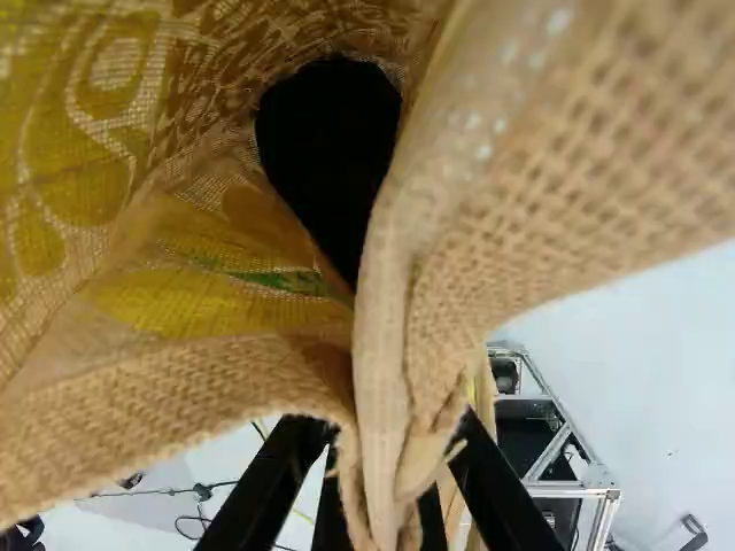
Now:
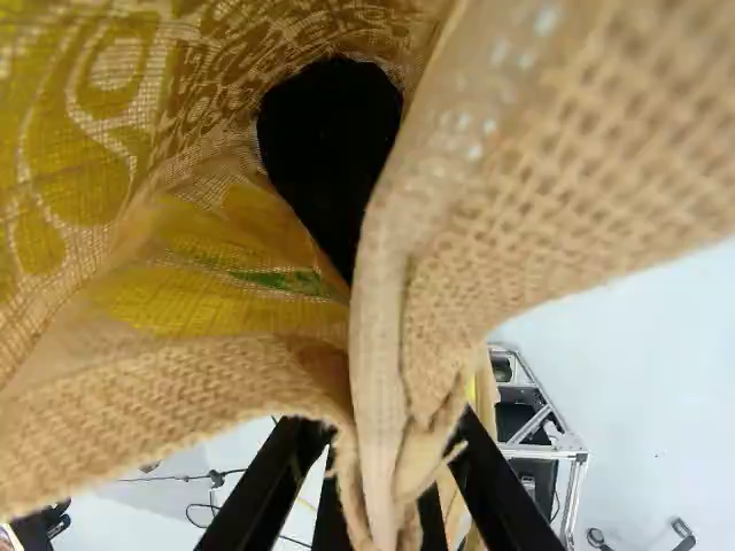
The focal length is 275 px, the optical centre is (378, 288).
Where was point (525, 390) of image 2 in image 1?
[538, 404]
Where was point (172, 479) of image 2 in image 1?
[157, 493]
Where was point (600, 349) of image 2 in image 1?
[614, 346]
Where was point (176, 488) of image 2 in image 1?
[162, 502]
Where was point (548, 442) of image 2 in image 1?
[572, 476]
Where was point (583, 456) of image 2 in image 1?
[615, 493]
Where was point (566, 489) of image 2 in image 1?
[591, 526]
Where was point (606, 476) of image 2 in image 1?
[617, 477]
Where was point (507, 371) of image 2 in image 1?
[513, 377]
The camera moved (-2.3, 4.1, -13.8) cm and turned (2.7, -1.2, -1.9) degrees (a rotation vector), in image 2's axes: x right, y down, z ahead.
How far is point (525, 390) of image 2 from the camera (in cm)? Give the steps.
Match in image 1: (538, 404)
Lens distortion: small
With the camera's turn undone = (538, 404) rotated by (-2.7, 1.2, 1.9) degrees = (545, 427)
Parallax in y = 427 − 390 = 37 px
Pixels from centre = 427 − 288 = 139 px
Depth = (focal length × move down − pixels from centre × move ahead) / parallax = (275 × 4.1 − 139 × (-13.8)) / 37 = (1127.5 − (-1918.2)) / 37 = 3045.7 / 37 = 82.3 cm
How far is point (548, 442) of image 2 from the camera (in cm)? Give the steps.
Match in image 1: (572, 476)
Lens distortion: small
With the camera's turn undone = (572, 476) rotated by (-2.7, 1.2, 1.9) degrees = (581, 506)
Parallax in y = 506 − 442 = 64 px
Pixels from centre = 506 − 288 = 218 px
Depth = (focal length × move down − pixels from centre × move ahead) / parallax = (275 × 4.1 − 218 × (-13.8)) / 64 = (1127.5 − (-3008.4)) / 64 = 4135.9 / 64 = 64.6 cm
